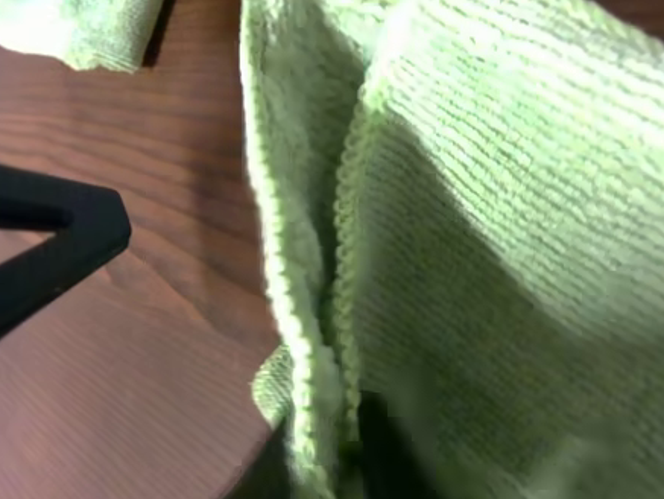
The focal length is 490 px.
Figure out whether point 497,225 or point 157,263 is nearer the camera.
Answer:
point 497,225
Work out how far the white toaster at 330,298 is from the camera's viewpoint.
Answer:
no white toaster in view
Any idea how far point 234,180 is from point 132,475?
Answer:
131mm
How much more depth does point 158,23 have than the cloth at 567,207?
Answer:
131mm
